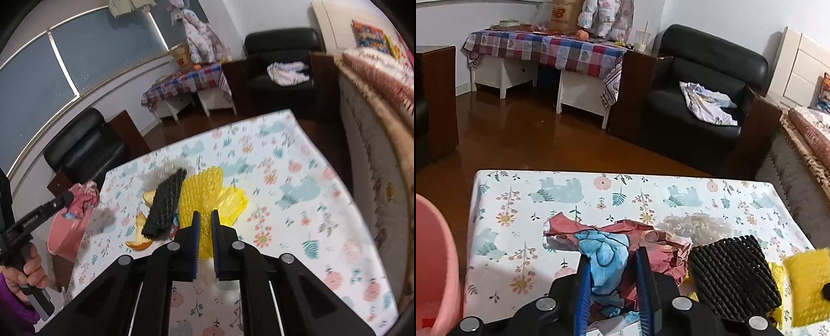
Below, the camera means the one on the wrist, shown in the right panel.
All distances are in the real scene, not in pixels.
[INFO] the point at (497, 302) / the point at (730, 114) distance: 1.35 meters.
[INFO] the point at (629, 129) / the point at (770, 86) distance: 1.10 meters.
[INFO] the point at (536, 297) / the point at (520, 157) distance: 1.10 meters.
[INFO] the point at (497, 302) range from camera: 0.18 meters.
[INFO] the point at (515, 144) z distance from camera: 1.27 meters.
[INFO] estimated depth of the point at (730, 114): 1.26 meters.
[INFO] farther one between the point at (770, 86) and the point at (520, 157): The point at (770, 86).
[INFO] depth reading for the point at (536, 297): 0.19 meters.
